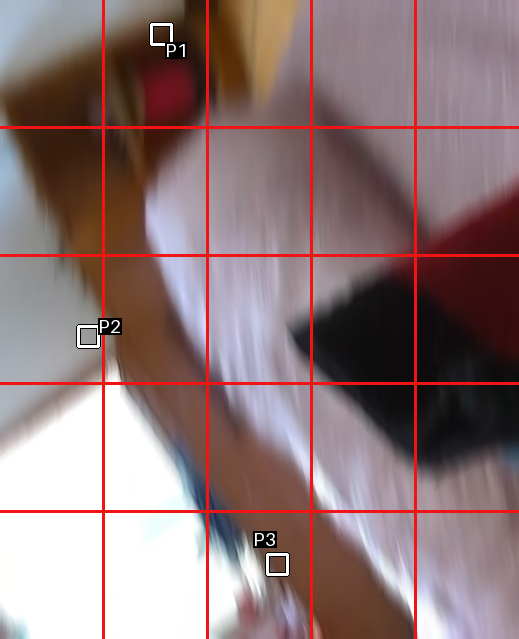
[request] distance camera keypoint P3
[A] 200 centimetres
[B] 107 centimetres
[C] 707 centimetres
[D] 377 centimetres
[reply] [A]
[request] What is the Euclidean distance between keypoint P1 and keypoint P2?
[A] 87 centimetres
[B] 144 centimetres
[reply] [B]
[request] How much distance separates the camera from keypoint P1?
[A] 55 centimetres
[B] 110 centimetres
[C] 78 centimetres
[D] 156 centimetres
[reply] [D]
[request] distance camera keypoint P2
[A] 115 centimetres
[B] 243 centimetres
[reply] [B]
